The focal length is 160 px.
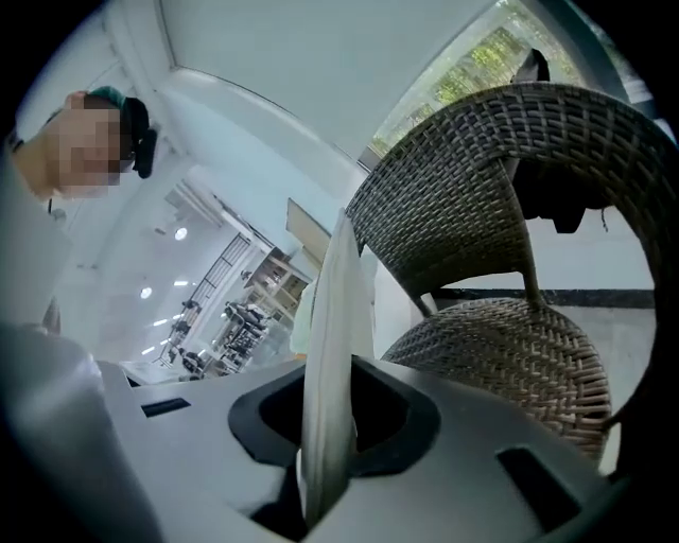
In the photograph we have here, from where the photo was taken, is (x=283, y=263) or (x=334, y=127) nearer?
(x=334, y=127)

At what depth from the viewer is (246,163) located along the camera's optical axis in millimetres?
855

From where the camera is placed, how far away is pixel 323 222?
0.955m

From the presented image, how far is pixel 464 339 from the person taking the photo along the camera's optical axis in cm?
25.8

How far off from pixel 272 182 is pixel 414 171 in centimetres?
96.4

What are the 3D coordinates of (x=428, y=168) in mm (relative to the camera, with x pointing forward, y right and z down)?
(200, 136, -162)

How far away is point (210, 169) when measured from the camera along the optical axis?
4.593 feet

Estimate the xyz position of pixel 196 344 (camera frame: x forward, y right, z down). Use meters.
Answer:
(5.373, -6.320, 3.121)

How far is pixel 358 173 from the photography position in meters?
0.708

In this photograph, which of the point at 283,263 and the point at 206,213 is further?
the point at 206,213

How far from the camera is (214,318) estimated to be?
5.677 metres

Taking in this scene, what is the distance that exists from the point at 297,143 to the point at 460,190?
763 millimetres

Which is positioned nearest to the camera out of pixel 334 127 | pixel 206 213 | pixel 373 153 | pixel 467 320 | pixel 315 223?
pixel 467 320

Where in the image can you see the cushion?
(334, 319)

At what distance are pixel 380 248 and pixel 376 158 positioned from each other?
677mm

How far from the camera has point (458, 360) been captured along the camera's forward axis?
24.3 cm

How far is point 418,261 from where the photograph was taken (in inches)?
11.79

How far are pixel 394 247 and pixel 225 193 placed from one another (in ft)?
9.094
